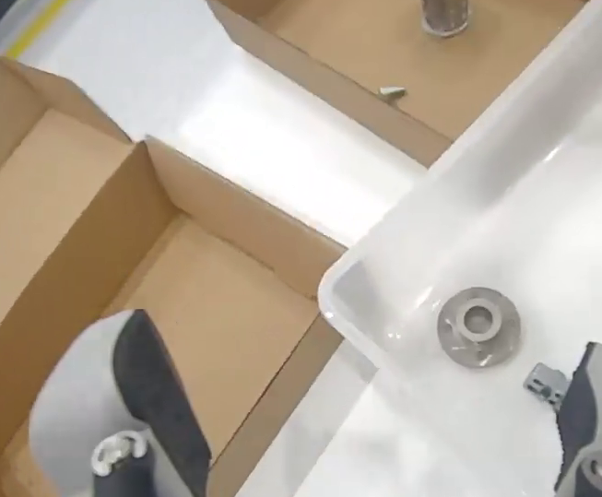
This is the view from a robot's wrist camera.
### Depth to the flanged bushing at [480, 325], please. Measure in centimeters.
28.6 centimeters.

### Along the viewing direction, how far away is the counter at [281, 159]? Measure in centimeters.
40.0 centimeters.

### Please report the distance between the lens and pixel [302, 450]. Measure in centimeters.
29.1 centimeters.

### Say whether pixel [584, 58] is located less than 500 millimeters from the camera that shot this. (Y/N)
Y.

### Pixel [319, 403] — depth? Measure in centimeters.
30.1 centimeters.

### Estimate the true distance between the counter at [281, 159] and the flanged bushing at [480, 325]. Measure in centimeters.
21.8 centimeters.

